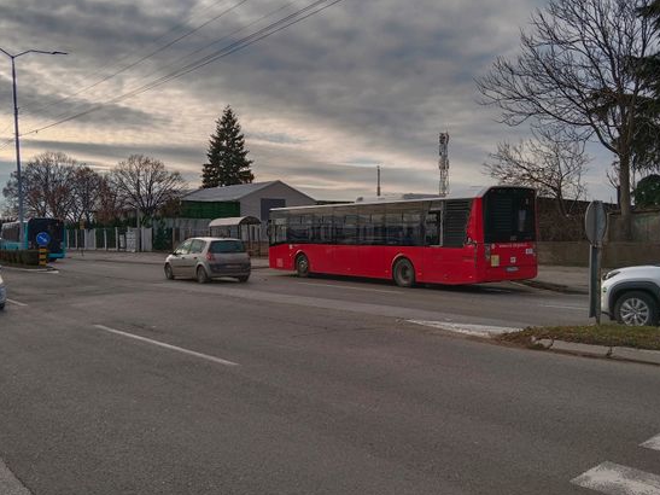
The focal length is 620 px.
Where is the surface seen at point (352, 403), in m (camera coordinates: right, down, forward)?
(0.23, 1.55, 6.13)

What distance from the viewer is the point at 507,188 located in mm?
18116

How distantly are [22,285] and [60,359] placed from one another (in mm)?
14445

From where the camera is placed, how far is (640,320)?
10.0m

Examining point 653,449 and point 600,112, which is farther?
point 600,112

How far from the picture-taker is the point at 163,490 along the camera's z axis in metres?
4.14

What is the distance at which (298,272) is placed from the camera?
24772 mm

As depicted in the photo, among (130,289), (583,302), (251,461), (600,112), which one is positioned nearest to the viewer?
(251,461)

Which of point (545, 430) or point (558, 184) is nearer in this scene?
point (545, 430)

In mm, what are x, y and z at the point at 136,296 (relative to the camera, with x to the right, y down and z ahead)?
(-5198, 1317, 16666)

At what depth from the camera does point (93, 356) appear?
8609 millimetres

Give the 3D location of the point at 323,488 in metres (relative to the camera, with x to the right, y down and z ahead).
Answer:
(-0.04, 1.61, 4.14)

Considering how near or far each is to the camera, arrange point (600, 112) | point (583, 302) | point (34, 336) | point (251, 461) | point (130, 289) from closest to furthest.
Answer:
point (251, 461), point (34, 336), point (583, 302), point (130, 289), point (600, 112)

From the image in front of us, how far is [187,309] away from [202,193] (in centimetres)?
6662

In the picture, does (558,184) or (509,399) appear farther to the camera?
(558,184)

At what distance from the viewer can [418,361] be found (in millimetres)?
8100

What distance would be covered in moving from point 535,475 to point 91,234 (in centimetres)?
6789

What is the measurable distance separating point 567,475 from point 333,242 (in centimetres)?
1859

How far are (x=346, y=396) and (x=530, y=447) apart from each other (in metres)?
2.06

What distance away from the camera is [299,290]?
18.8 metres

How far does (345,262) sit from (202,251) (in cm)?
509

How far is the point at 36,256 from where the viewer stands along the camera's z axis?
1262 inches

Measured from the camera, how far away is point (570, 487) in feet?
13.6
